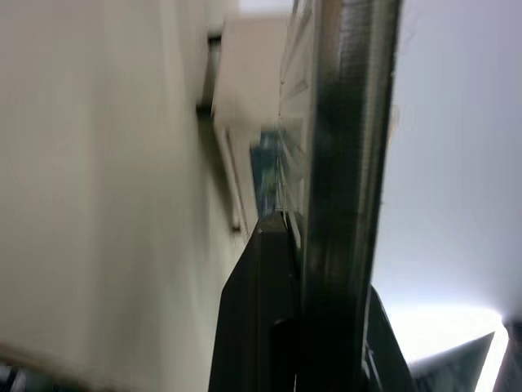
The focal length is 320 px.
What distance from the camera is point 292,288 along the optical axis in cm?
6.0

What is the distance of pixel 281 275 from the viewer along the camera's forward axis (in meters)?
0.062

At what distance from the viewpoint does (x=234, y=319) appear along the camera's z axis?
0.060 metres
